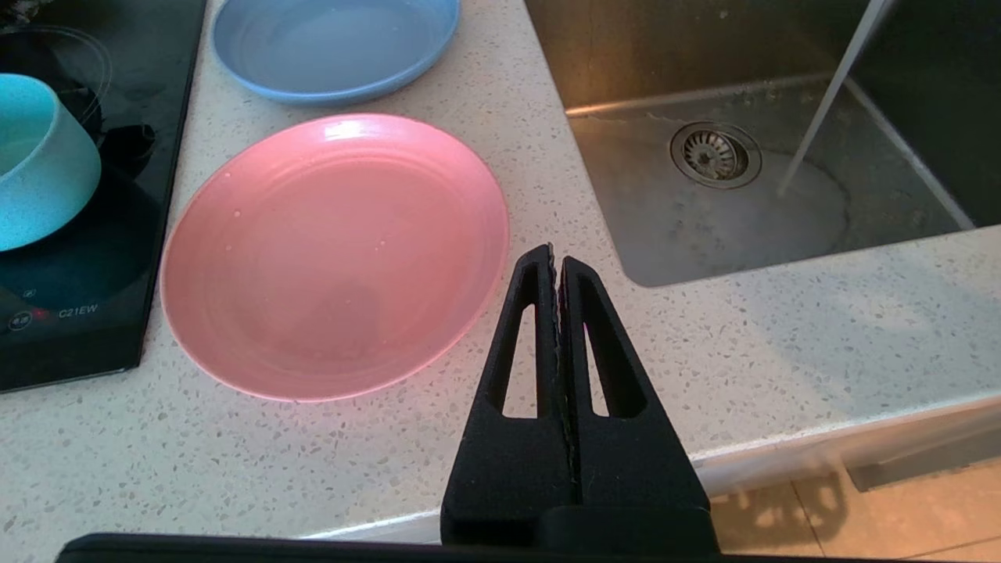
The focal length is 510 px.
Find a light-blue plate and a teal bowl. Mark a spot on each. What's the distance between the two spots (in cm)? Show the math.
Light-blue plate: at (314, 51), depth ~ 42.3 cm
Teal bowl: at (50, 159), depth ~ 29.2 cm
Difference across the image ~ 16.1 cm
Depth difference = 42.3 - 29.2 = 13.1 cm
Distance = sqrt(difference across the image**2 + depth difference**2) = sqrt(16.1**2 + 13.1**2) = 20.8 cm
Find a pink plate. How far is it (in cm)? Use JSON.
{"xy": [335, 260], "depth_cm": 31.4}
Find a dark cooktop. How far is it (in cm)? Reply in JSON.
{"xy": [109, 49], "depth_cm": 42.5}
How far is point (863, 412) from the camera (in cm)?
27.6
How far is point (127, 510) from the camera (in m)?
0.248
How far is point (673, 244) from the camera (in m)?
0.600
